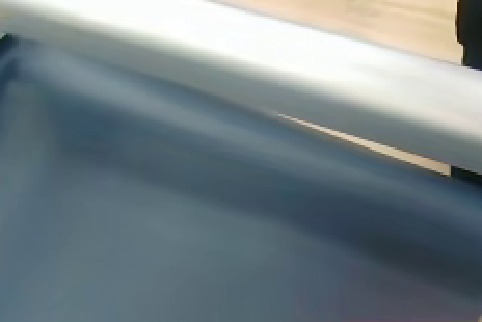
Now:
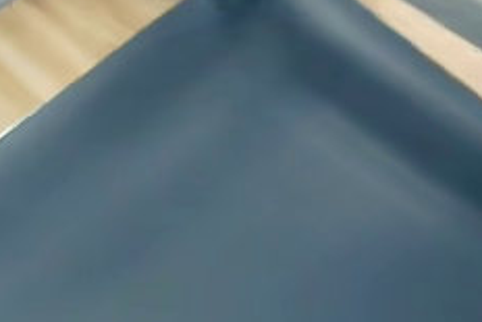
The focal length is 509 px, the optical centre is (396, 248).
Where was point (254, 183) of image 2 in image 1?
[56, 269]
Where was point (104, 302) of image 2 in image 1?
out of view
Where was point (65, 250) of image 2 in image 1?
out of view
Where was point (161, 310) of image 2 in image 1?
out of view
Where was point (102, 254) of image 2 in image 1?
out of view
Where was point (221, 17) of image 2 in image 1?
out of view
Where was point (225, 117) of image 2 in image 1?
[9, 216]
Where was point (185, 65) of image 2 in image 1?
out of view
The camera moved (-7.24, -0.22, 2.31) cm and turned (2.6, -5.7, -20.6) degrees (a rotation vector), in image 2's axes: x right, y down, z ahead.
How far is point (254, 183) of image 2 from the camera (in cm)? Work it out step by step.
Same point in image 1: (56, 269)
Lens distortion: small
Corrected for the turn = (56, 269) rotated by (-2.6, 5.7, 20.6) degrees = (134, 185)
Parallax in x = 134 - 254 = -120 px
Pixels from centre = 134 - 396 = -262 px
Depth = (focal length * move right - pixels from centre * move ahead) / parallax = (509 * (-7.24) - (-262) * 2.31) / (-120) = (-3685.16 - (-605.22)) / (-120) = -3079.94 / (-120) = 25.7 cm
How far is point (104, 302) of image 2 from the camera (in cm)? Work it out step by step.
Same point in image 1: out of view, so can't triangulate
Estimated depth: about 23.6 cm
